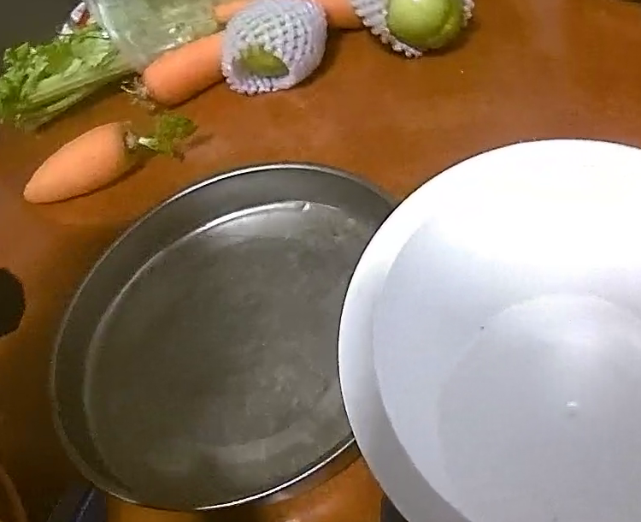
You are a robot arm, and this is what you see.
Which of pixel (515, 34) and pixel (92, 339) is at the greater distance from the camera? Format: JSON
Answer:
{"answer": "pixel (515, 34)"}
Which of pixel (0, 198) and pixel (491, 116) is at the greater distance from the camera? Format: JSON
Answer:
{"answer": "pixel (0, 198)"}
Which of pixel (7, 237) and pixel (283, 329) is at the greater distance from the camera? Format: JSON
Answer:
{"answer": "pixel (7, 237)"}
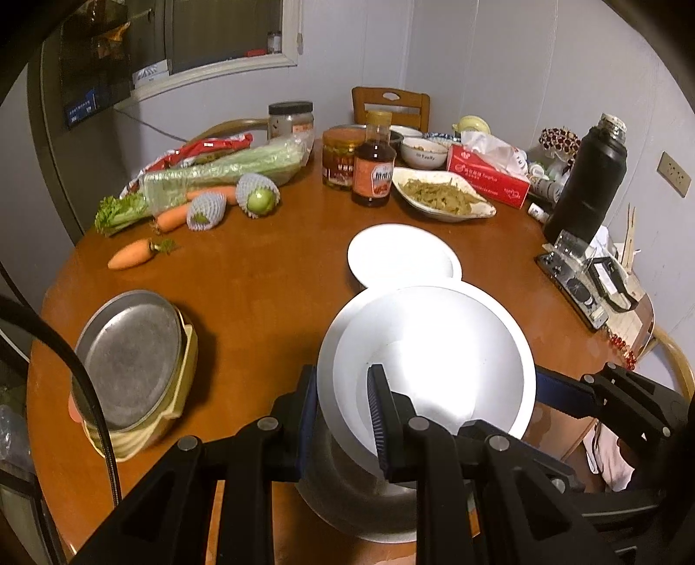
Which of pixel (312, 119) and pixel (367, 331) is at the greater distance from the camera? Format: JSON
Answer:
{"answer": "pixel (312, 119)"}
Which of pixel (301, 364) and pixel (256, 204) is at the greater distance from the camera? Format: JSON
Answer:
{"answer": "pixel (256, 204)"}
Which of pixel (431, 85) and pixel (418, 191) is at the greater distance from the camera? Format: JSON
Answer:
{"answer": "pixel (431, 85)"}
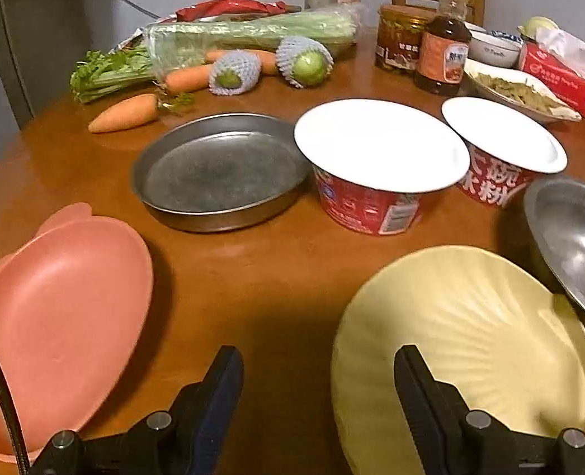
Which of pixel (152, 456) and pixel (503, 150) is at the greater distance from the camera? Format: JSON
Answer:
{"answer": "pixel (503, 150)"}
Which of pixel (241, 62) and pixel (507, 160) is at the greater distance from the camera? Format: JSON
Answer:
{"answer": "pixel (241, 62)"}
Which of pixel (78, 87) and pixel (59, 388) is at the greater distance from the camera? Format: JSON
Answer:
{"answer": "pixel (78, 87)"}
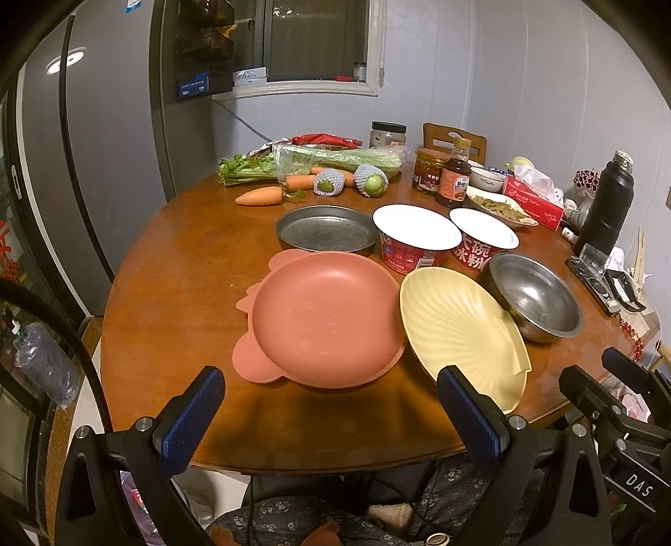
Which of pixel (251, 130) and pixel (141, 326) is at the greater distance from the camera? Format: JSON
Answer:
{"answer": "pixel (251, 130)"}
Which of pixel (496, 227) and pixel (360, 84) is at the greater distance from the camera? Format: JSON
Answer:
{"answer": "pixel (360, 84)"}
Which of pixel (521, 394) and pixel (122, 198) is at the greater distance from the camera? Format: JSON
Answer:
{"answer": "pixel (122, 198)"}
